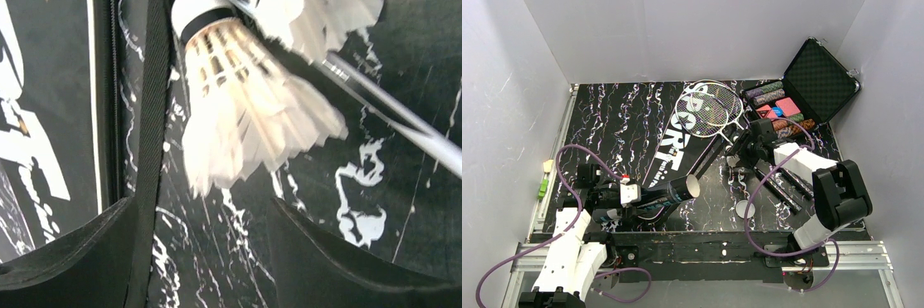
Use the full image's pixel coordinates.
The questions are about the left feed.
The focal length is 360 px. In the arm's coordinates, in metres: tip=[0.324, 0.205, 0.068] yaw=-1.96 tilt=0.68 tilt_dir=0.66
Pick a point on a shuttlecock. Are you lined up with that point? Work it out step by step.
Shuttlecock: at (243, 114)
Spot straight below the gripper: (261, 154)
Gap right in the picture ~ 0.017 m (as if seen from straight overhead; perspective puts the point's pixel left of the landing spot)
Gap up in the picture ~ 0.046 m
Picture right, in the arm's axes = (cos(yaw), sin(yaw)) = (cos(-1.96), sin(-1.96)) = (-0.379, -0.925)
Picture up, in the arm's axes = (-sin(yaw), cos(yaw)) = (0.925, -0.379)
Move = gap right * picture right + gap up * picture up = 0.017 * (-0.379, -0.925) + 0.046 * (0.925, -0.379) = (0.036, -0.033) m
New position = tip + move = (0.324, 0.205) + (0.036, -0.033) = (0.360, 0.172) m
Distance to move = sqrt(0.036**2 + (-0.033)**2) = 0.049 m
Lined up (within 0.02 m)? 0.049 >= 0.02, so no
